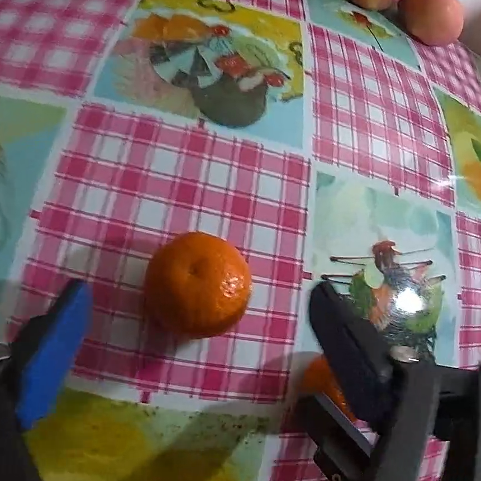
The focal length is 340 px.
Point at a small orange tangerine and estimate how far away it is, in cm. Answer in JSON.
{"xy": [198, 284], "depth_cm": 11.1}
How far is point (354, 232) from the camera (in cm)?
16.7
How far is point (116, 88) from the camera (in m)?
0.17
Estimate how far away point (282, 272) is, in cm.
15.2
